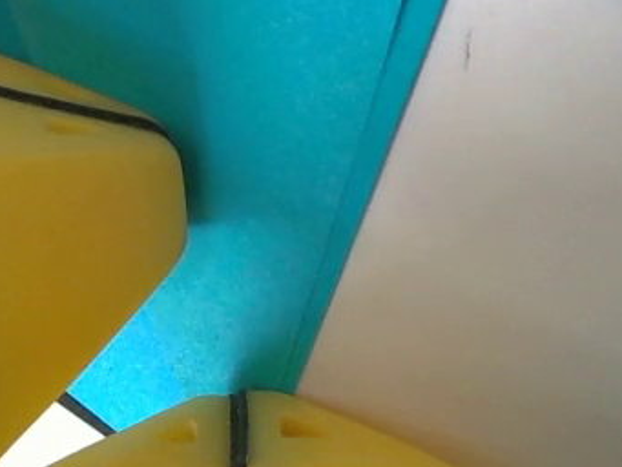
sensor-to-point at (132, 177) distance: 7.5 centimeters
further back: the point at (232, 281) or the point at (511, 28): the point at (232, 281)
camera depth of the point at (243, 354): 9.4 centimeters
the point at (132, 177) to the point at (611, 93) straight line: 4.6 centimeters
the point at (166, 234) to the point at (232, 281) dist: 1.2 centimeters
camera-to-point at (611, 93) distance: 6.5 centimeters
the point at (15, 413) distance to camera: 6.6 centimeters
